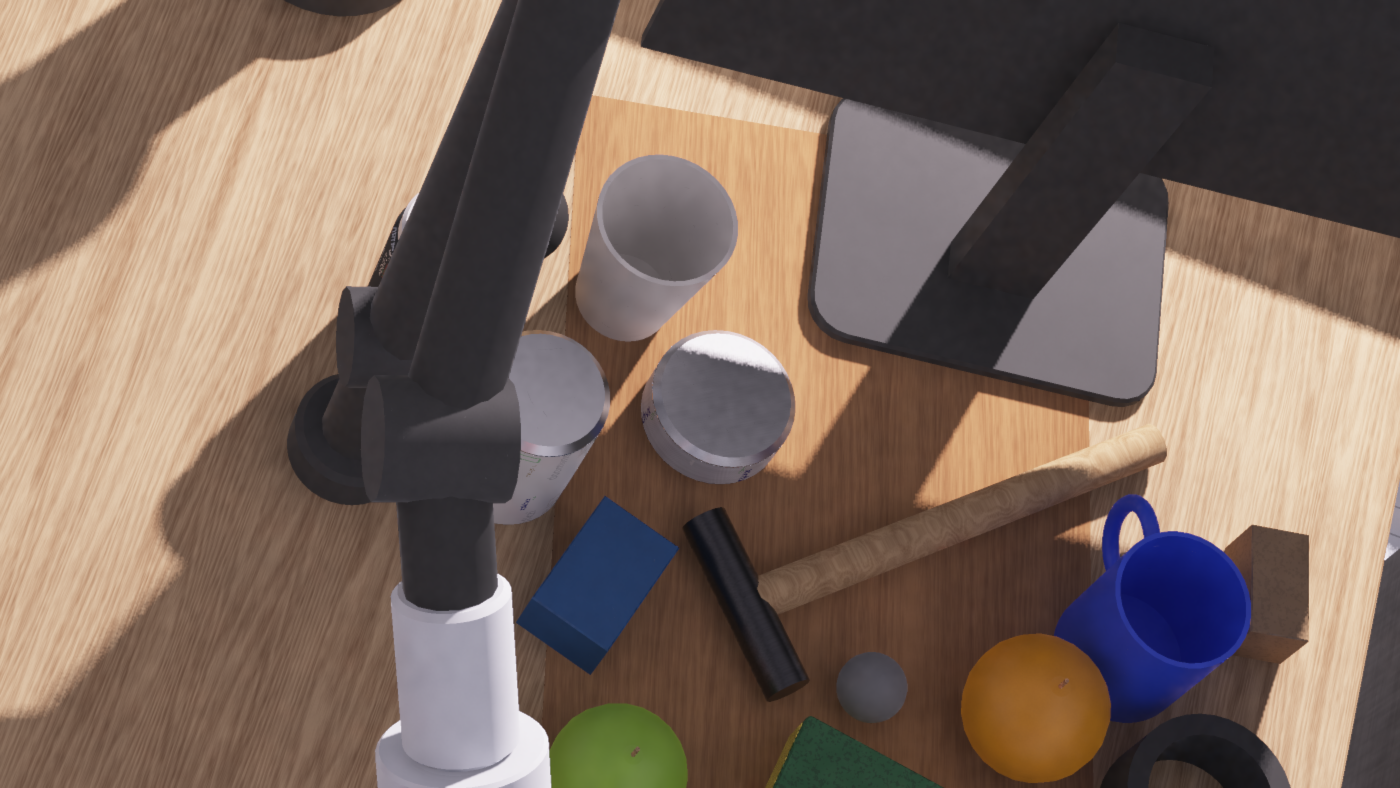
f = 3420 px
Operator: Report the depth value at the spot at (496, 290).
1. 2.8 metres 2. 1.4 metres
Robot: 2
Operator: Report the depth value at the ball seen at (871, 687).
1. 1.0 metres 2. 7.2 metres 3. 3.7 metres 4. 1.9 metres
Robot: 4
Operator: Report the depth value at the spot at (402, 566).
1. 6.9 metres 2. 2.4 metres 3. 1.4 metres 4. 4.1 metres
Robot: 3
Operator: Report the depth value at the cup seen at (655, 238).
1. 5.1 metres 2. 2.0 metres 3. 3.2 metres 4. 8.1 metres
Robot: 2
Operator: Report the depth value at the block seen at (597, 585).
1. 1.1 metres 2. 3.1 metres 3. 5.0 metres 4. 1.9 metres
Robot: 4
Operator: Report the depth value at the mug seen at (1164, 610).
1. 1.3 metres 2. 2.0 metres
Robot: 2
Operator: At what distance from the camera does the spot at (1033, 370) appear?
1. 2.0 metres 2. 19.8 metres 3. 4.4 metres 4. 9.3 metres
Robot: 1
